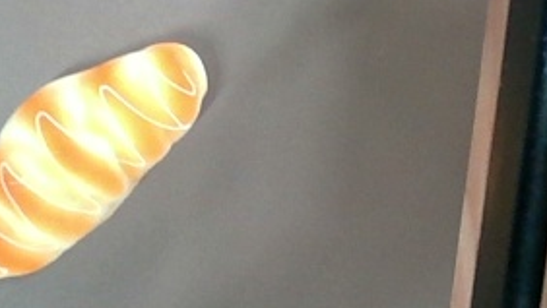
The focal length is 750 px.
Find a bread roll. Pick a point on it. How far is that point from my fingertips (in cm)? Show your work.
Where the fingertips would meet: pixel (276, 296), depth ~ 16.3 cm
Bread roll: pixel (90, 132), depth ~ 32.6 cm
Ahead = object depth - fingertip depth = 32.6 - 16.3 = 16.3 cm
Right of the fingertips ~ -9.3 cm
Down from the fingertips ~ -1.9 cm
Total distance = sqrt(ahead**2 + right**2 + down**2) = sqrt(16.3**2 + (-9.3)**2 + (-1.9)**2) = 18.9 cm
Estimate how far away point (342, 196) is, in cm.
38.5
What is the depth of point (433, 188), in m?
0.395
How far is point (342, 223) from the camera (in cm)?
38.6
